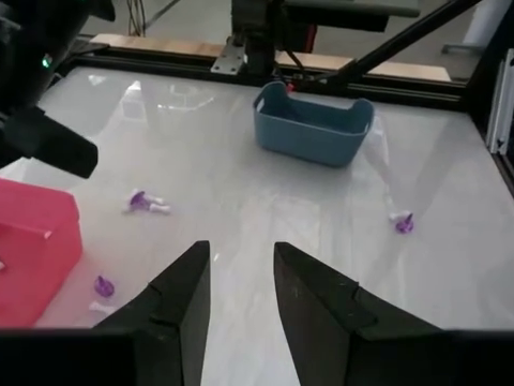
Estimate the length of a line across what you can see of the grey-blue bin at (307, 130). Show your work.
Physical size ≈ 13.9 cm
Edges: (254, 113), (364, 136)
Size in pixels = √((364 − 254)² + (136 − 113)²) = 112 px
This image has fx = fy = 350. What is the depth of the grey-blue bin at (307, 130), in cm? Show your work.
Depth = focal length × physical size ÷ size in pixels = 350 × 13.9 ÷ 112 = 43.4 cm
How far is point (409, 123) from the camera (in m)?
0.541
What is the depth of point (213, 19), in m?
3.135
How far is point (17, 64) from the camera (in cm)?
23.5
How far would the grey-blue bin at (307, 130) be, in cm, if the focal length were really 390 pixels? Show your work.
Depth = focal length × physical size ÷ size in pixels = 390 × 13.9 ÷ 112 = 48.4 cm
